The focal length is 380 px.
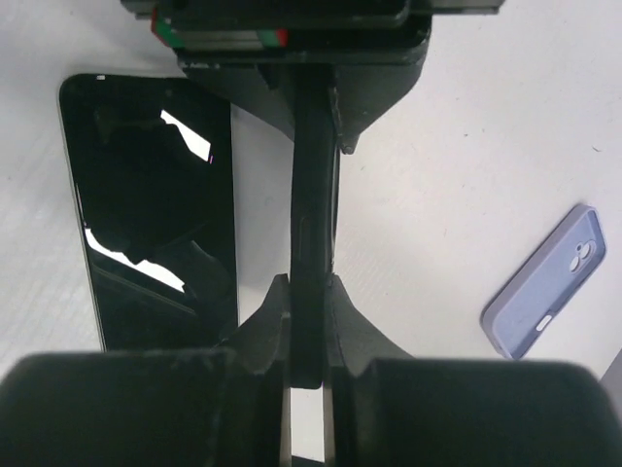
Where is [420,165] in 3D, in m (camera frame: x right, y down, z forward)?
(0.071, -0.048, 0.250)

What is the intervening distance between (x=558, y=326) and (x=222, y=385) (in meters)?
0.453

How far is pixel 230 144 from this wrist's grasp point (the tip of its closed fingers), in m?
0.083

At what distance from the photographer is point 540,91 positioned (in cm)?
28.1

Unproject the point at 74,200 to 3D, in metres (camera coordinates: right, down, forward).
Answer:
(-0.106, -0.017, 0.167)

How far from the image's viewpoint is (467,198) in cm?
27.9

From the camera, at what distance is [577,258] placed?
0.366 m

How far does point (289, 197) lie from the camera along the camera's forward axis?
214 millimetres

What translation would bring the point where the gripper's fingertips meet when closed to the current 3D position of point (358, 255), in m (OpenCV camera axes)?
(0.031, -0.007, 0.099)

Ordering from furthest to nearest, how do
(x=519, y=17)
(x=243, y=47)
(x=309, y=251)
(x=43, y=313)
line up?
(x=519, y=17) > (x=43, y=313) > (x=309, y=251) > (x=243, y=47)

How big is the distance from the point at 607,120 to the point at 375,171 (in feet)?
0.804

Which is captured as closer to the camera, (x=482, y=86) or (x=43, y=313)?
(x=43, y=313)

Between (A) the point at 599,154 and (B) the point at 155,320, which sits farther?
(A) the point at 599,154

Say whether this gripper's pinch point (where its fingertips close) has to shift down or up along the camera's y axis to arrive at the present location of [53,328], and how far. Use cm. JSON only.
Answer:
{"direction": "down", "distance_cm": 2.5}

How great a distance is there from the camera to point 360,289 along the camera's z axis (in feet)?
0.844

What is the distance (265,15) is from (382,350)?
0.232ft

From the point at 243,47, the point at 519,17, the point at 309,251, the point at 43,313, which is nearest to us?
the point at 243,47

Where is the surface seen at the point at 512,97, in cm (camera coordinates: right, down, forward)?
(14.4, -10.1, 26.9)

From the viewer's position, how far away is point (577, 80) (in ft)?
0.967

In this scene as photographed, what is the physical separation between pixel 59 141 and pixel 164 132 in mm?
42

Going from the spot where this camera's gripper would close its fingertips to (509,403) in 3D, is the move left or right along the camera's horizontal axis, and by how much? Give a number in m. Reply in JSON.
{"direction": "right", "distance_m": 0.018}

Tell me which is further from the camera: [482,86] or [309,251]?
[482,86]

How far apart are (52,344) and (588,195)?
0.427 metres

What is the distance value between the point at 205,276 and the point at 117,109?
9.0cm

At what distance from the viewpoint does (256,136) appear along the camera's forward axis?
0.196 m

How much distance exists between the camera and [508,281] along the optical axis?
0.332 metres

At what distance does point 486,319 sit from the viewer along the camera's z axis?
1.072 ft
